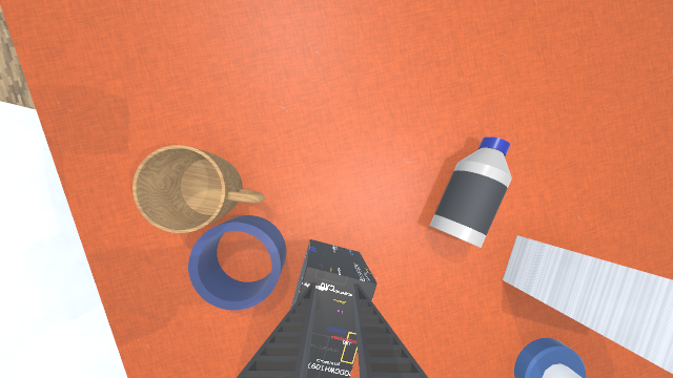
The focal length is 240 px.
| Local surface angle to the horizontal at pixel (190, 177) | 0 deg |
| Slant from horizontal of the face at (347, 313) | 0 deg |
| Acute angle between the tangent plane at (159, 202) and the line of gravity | 3 deg |
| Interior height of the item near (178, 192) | 6.6 centimetres |
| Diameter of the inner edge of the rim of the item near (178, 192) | 7.7 centimetres |
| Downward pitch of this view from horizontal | 85 deg |
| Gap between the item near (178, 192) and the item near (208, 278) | 0.4 centimetres |
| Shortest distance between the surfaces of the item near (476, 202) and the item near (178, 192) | 19.9 centimetres |
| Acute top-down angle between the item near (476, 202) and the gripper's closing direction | 67 deg |
